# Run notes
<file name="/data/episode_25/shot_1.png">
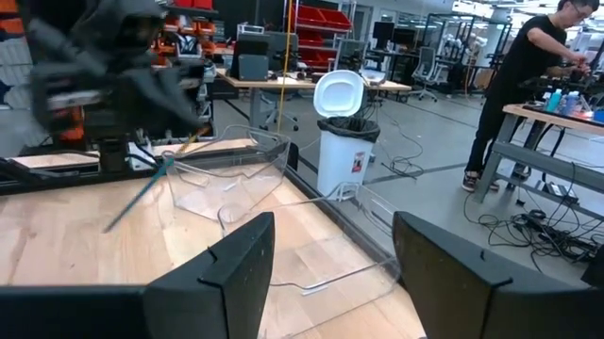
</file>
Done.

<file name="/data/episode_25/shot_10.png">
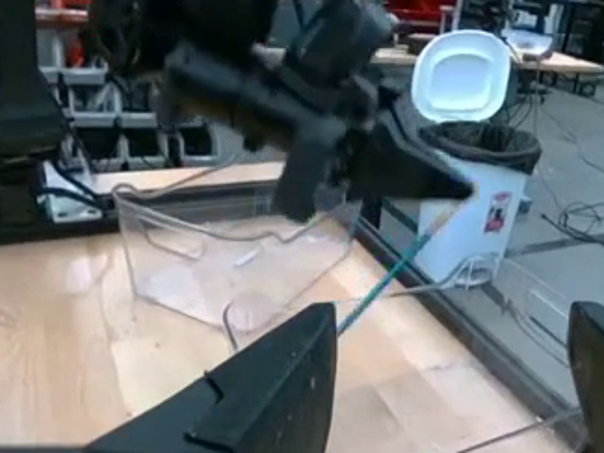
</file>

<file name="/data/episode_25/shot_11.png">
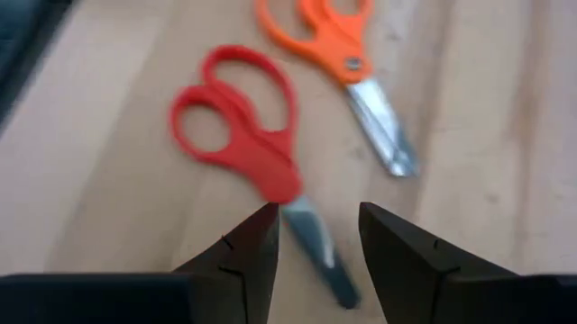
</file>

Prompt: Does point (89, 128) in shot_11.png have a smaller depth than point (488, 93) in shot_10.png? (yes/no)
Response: Yes

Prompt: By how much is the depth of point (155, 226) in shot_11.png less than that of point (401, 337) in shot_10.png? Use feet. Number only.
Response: 1.5

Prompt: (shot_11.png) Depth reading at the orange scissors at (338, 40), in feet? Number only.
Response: 0.5

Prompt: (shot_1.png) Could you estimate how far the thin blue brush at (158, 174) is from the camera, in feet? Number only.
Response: 2.2

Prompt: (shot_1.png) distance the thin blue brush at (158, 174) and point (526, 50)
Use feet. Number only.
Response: 8.7

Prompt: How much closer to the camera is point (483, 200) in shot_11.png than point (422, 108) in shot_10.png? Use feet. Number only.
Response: 7.1

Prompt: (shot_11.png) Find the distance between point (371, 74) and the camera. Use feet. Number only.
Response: 0.5

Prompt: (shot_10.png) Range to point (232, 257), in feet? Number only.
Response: 1.9

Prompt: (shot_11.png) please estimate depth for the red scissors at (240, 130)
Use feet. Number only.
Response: 0.4

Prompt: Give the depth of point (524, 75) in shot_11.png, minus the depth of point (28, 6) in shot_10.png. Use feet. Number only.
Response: -1.4

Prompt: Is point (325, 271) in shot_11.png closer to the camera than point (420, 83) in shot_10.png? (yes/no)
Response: Yes

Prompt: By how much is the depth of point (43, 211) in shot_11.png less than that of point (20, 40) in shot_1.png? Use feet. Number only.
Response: 6.7

